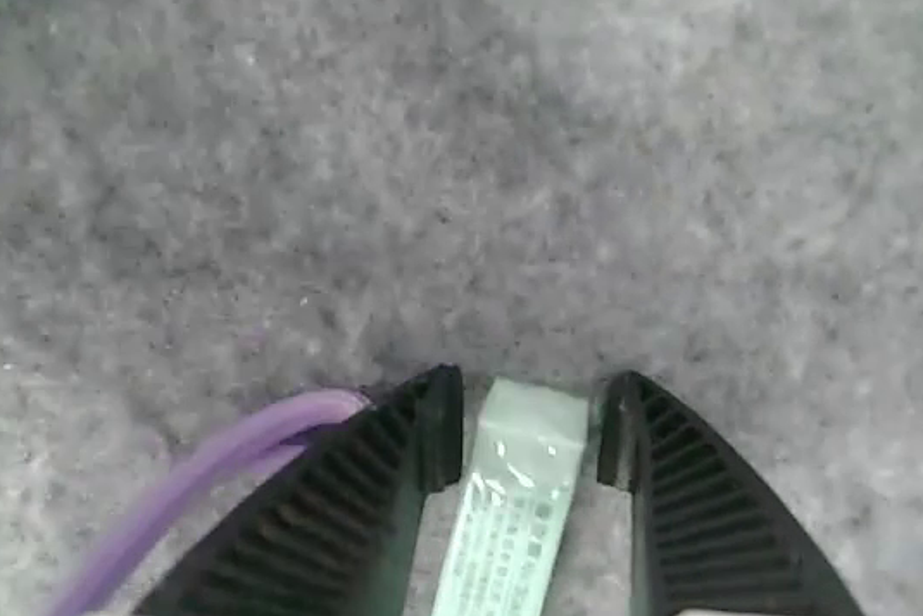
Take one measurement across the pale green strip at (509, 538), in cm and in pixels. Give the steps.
True size ≈ 1.6 cm
Edge pixels: (454, 525), (558, 551)
Size in the image = √((558 - 454)² + (551 - 525)²) = 107 px
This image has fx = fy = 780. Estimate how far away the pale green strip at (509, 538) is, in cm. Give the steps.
Depth = focal length × true size / size in the image = 780 × 1.6 / 107 = 11.7 cm
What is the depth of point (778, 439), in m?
0.12
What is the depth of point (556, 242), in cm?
11.5
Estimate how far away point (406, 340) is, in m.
0.12
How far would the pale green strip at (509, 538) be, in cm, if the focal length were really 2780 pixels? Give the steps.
Depth = focal length × true size / size in the image = 2780 × 1.6 / 107 = 41.6 cm
